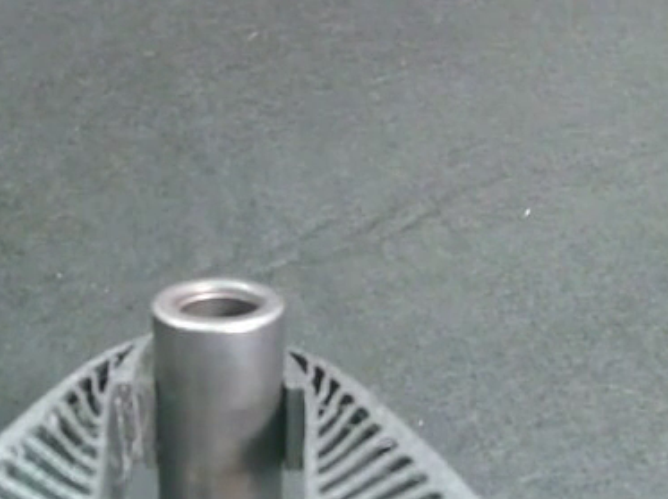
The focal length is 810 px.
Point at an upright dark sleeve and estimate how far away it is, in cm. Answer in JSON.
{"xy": [217, 417], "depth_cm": 11.6}
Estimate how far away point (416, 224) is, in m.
0.230
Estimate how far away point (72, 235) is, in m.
0.224
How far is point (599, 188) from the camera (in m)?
0.240
